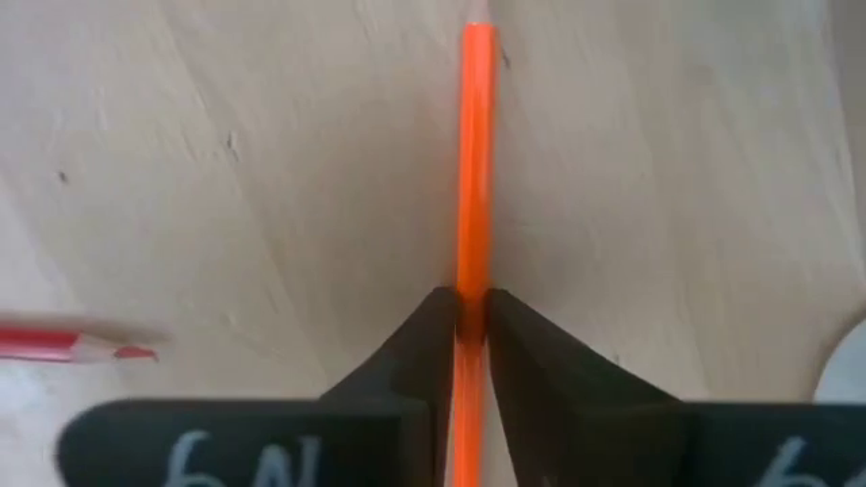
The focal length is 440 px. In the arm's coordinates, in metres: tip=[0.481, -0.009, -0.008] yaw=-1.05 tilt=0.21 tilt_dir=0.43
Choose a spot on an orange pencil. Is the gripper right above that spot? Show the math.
Orange pencil: at (475, 161)
Going straight down, the gripper lands at: (473, 316)
Gap right in the picture ~ 0.000 m
Gap up in the picture ~ 0.038 m
Picture right, in the arm's axes = (cos(yaw), sin(yaw)) = (cos(-1.05), sin(-1.05)) = (0.498, -0.867)
Picture up, in the arm's axes = (-sin(yaw), cos(yaw)) = (0.867, 0.498)
Move = gap right * picture right + gap up * picture up = 0.000 * (0.498, -0.867) + 0.038 * (0.867, 0.498) = (0.033, 0.019) m
Target = tip + move = (0.481, -0.009) + (0.033, 0.019) = (0.514, 0.010) m
Length of the move = sqrt(0.033**2 + 0.019**2) = 0.038 m
Lined up (within 0.02 m)? 0.038 >= 0.02, so no
